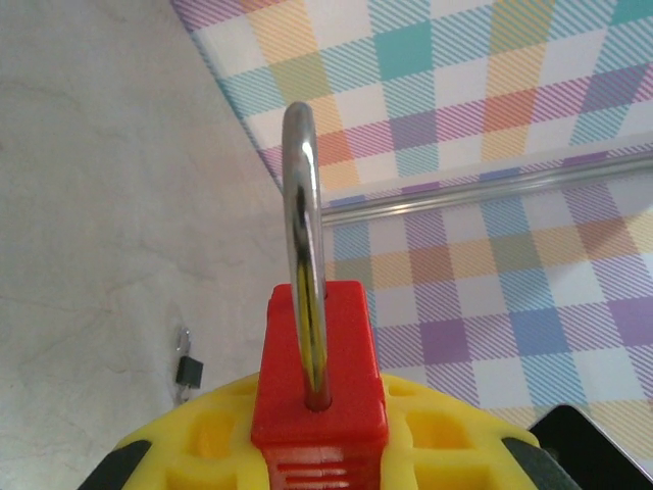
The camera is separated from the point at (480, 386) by 0.746 m.
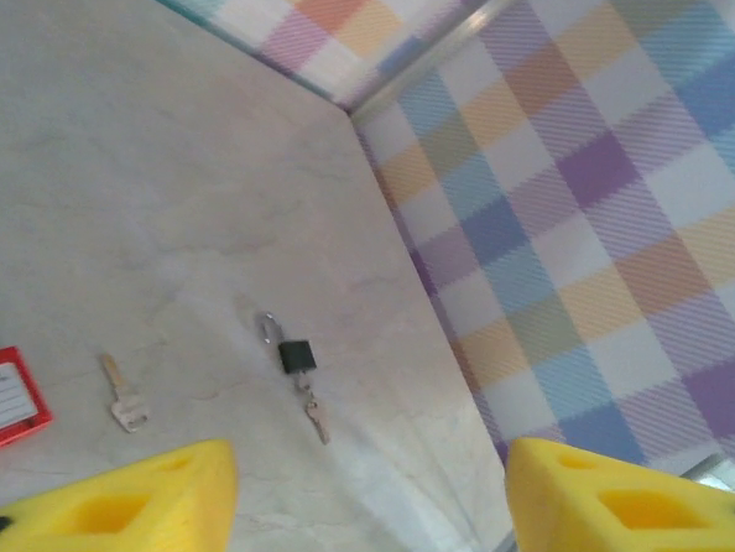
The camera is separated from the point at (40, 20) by 0.405 m.
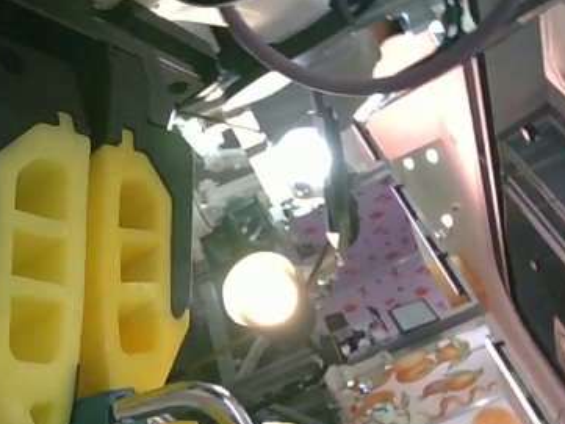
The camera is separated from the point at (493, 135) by 4.988 m.
